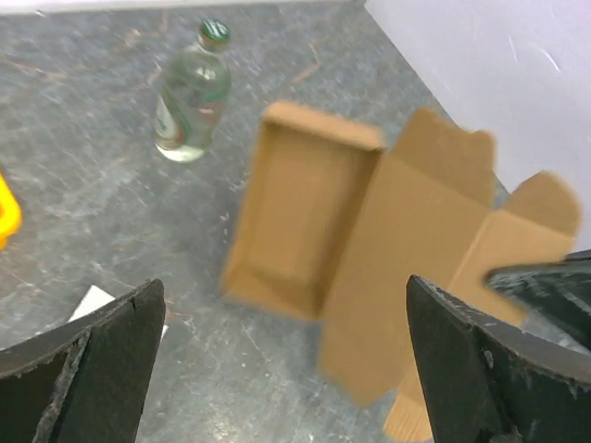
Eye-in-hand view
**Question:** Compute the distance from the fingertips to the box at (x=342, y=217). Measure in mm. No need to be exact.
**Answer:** about 232 millimeters

